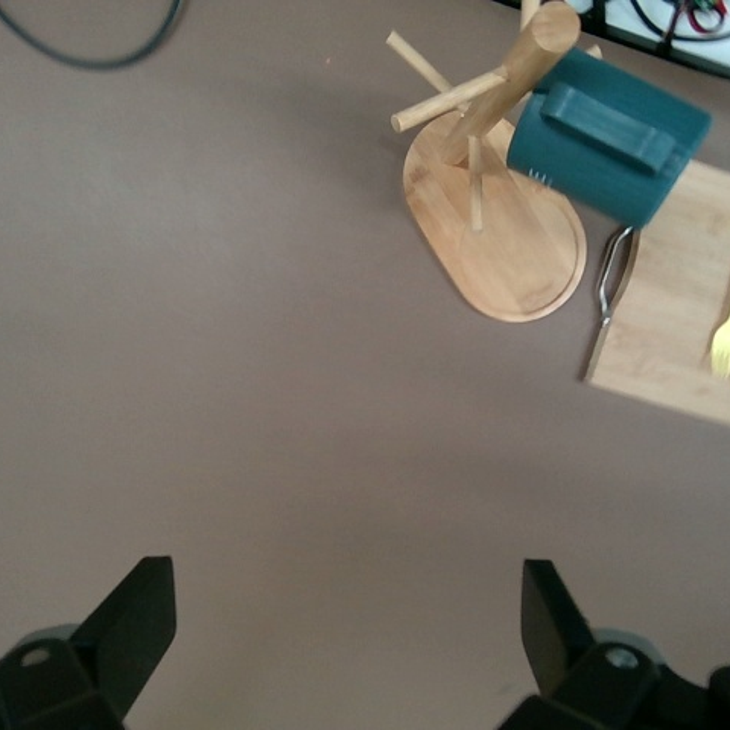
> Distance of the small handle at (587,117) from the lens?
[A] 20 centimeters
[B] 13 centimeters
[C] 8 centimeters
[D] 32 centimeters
D
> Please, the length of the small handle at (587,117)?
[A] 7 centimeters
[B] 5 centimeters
A
